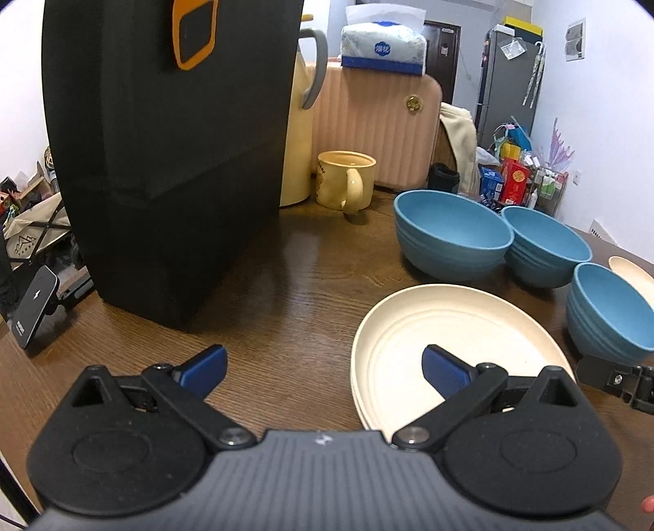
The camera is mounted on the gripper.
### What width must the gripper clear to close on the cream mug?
~0.093 m

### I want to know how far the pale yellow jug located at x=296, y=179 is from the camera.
~0.467 m

